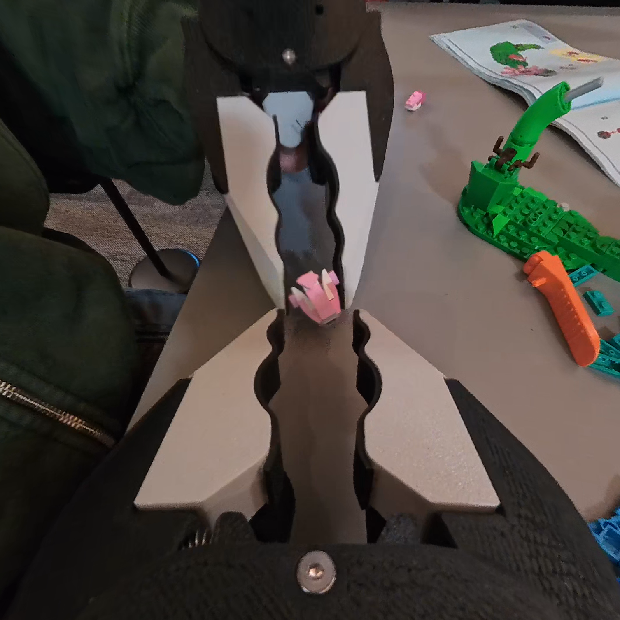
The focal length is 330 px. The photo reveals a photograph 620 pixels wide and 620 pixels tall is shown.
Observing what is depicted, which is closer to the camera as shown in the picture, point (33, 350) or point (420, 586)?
point (420, 586)

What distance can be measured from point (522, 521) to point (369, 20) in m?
0.202

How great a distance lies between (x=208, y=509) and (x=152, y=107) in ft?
0.886

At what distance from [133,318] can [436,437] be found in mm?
313

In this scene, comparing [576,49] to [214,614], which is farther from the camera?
[576,49]

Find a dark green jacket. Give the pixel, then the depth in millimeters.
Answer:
(10, 289), 169 millimeters

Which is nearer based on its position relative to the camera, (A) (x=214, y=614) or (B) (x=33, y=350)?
(A) (x=214, y=614)

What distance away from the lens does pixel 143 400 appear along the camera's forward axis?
17.2cm

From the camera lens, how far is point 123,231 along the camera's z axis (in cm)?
130.8

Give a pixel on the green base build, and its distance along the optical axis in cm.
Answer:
[545,220], 21.8 cm

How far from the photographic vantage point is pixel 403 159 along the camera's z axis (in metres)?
0.285

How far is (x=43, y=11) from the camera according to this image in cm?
22.5

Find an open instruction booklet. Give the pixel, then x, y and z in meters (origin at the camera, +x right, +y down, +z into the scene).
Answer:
(609,118), at (0.253, -0.158, 0.289)

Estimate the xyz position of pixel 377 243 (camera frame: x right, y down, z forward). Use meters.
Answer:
(0.047, -0.043, 0.230)

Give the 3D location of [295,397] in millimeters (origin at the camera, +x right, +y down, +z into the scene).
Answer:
(-7, 47, 169)

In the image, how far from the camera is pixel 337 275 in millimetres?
177

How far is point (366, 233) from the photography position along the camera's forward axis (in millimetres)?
174

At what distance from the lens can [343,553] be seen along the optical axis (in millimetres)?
48

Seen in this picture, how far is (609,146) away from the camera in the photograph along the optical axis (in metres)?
0.272

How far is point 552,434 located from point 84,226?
1573 mm

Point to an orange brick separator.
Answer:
(566,315)
